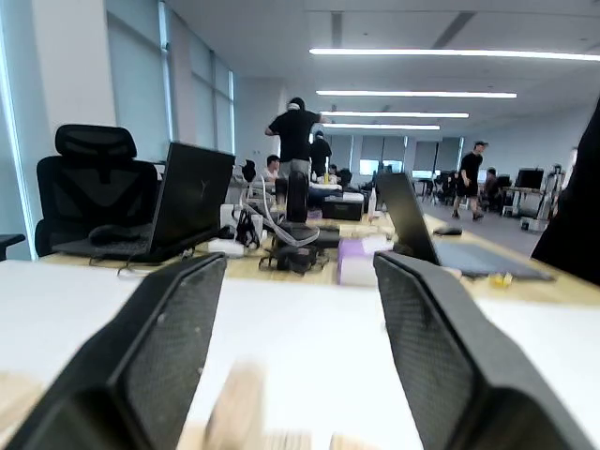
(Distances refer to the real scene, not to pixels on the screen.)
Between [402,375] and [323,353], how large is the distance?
10.11 inches

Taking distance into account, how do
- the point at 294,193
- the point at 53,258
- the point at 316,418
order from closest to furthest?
1. the point at 316,418
2. the point at 53,258
3. the point at 294,193

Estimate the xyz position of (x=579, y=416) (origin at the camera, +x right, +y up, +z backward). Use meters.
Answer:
(0.249, -0.157, -0.246)

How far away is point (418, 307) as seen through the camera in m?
0.069

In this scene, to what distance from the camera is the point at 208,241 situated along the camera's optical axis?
797mm

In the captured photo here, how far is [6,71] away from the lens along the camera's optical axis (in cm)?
128.4

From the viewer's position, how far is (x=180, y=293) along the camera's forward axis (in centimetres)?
7.0

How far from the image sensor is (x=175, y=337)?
6.8 centimetres

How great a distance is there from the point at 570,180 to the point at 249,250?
936 mm

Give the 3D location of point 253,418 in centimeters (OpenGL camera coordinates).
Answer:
(-3.6, -14.0, -22.4)

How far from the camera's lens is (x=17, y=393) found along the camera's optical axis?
21.8 centimetres

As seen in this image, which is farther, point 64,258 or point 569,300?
point 64,258

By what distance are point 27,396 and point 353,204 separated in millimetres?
1199

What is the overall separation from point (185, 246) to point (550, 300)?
2.485 ft

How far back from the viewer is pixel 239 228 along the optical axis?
2.284 ft

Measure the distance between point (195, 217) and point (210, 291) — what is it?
0.712 m

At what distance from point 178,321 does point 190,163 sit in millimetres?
632

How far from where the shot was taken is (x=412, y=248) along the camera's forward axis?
799 mm

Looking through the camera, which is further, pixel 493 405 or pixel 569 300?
pixel 569 300

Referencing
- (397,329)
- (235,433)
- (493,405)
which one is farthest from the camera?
(235,433)

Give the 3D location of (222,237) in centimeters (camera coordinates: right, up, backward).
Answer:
(-19.9, 0.8, -73.1)

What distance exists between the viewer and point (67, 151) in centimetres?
128.5
